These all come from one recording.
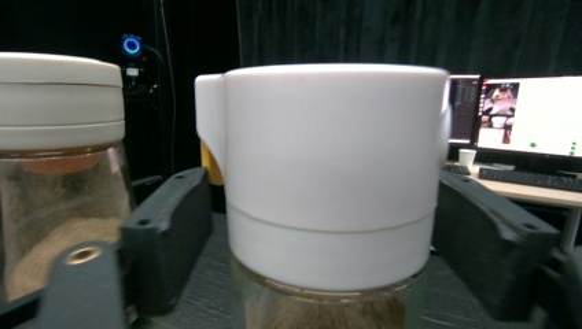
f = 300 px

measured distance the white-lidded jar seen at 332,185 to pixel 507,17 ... 265.5cm
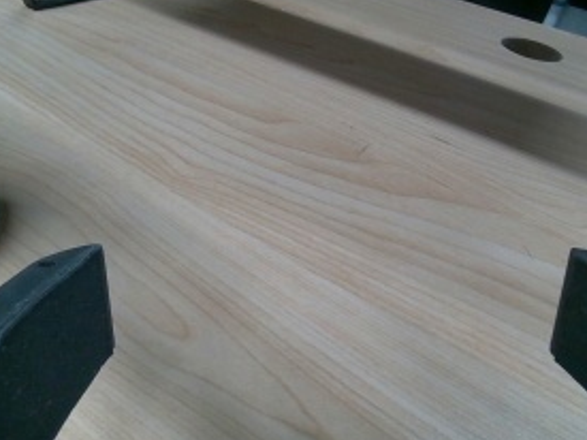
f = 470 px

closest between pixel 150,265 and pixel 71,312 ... Pixel 71,312
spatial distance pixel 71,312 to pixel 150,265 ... 13.4cm
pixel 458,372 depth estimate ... 18.7cm
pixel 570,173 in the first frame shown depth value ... 174.7cm
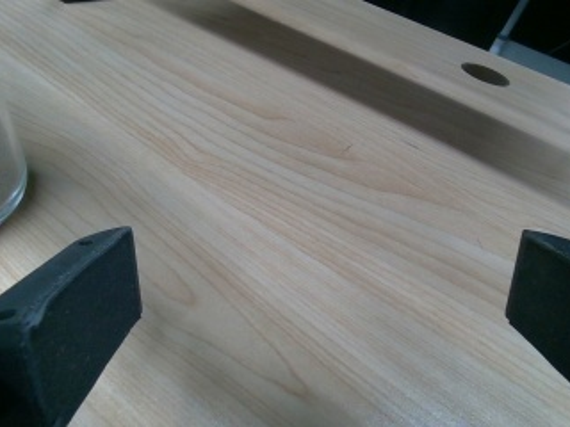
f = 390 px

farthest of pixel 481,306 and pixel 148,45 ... Pixel 148,45
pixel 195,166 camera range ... 24.6cm
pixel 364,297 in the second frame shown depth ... 21.0cm
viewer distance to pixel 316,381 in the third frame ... 16.3cm
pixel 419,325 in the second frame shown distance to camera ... 20.2cm
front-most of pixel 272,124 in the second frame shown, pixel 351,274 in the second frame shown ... Pixel 351,274 in the second frame shown
